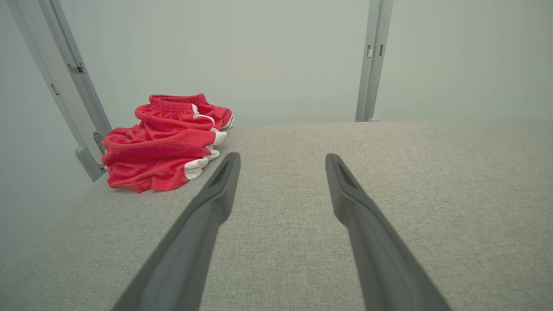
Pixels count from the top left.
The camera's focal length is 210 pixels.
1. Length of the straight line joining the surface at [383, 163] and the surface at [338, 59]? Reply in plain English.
Roughly 49.6 cm.
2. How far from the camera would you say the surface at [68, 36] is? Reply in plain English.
66.0 cm from the camera.
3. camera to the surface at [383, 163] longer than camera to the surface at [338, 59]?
No
